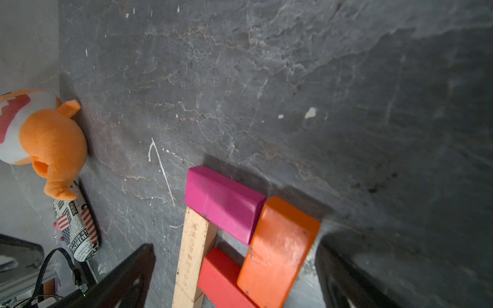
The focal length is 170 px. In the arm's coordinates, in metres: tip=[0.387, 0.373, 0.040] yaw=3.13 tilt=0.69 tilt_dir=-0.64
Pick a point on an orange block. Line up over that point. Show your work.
Orange block: pixel (277, 250)
Where the gripper would land: (248, 242)
Offset right in the picture ≈ 0.018 m
Offset up in the picture ≈ 0.002 m
Picture right, in the arm's axes = (cos(yaw), sin(yaw)) = (cos(3.13), sin(3.13)) = (-1.000, 0.012)
Picture up, in the arm's axes = (-sin(yaw), cos(yaw)) = (-0.012, -1.000)
Move = offset right * picture right + offset up * picture up = 0.018 * (-1.000, 0.012) + 0.002 * (-0.012, -1.000) = (-0.018, -0.002) m
Target = tip + move = (0.387, 0.373) + (-0.018, -0.002) = (0.369, 0.371) m
Distance to move = sqrt((-0.018)^2 + (-0.002)^2) = 0.018 m
Lined up before the move (within 0.02 m)? 0.018 < 0.02, so yes
